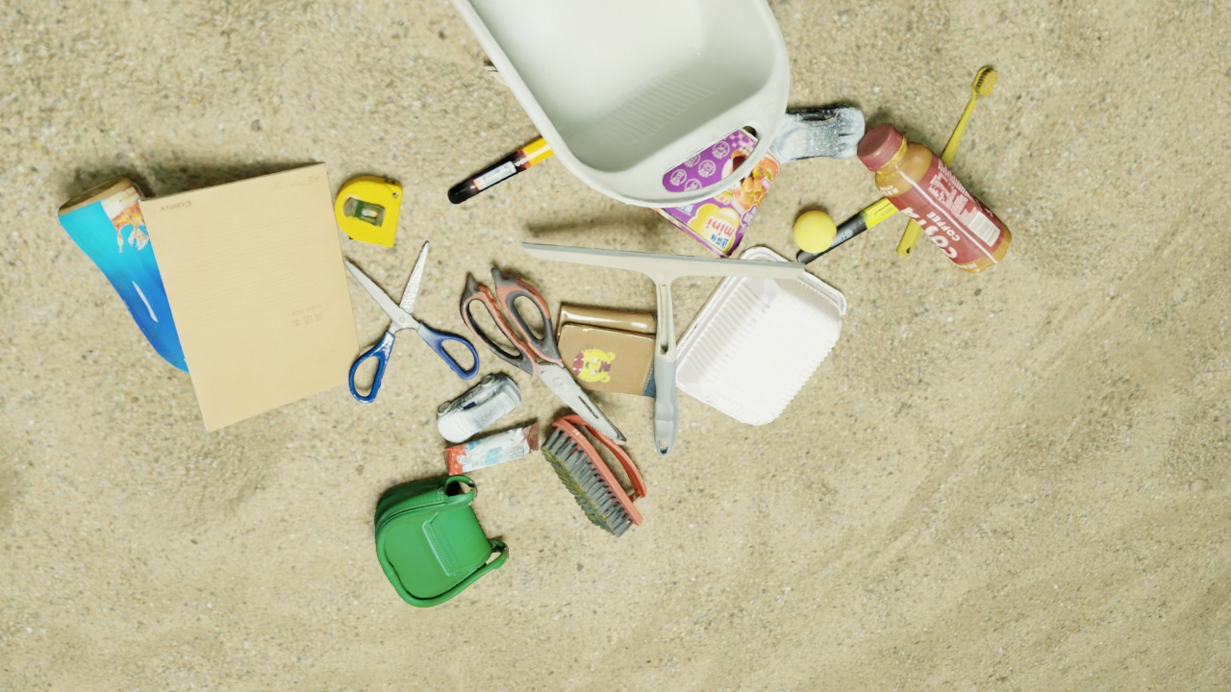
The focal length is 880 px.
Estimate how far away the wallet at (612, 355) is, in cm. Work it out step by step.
Opposite edges: (558, 349), (654, 349)
Real span across the line of sight: about 9.6 cm
Apparent span = 654 - 558 = 96 px
Depth = focal length * real span / apparent span = 880 * 9.6 / 96 = 88.0 cm
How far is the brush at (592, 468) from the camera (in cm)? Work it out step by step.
Opposite edges: (559, 417), (637, 525)
Real span across the line of sight: about 13.9 cm
Apparent span = sqrt((637 - 559)^2 + (525 - 417)^2) = 133 px
Depth = focal length * real span / apparent span = 880 * 13.9 / 133 = 92.0 cm
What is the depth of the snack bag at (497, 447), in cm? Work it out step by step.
Opposite edges: (446, 463), (538, 437)
Real span across the line of sight: about 9.8 cm
Apparent span = sqrt((538 - 446)^2 + (463 - 437)^2) = 96 px
Depth = focal length * real span / apparent span = 880 * 9.8 / 96 = 89.8 cm
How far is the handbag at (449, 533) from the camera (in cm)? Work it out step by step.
Opposite edges: (398, 484), (454, 597)
Real span across the line of sight: about 13.1 cm
Apparent span = sqrt((454 - 398)^2 + (597 - 484)^2) = 126 px
Depth = focal length * real span / apparent span = 880 * 13.1 / 126 = 91.5 cm
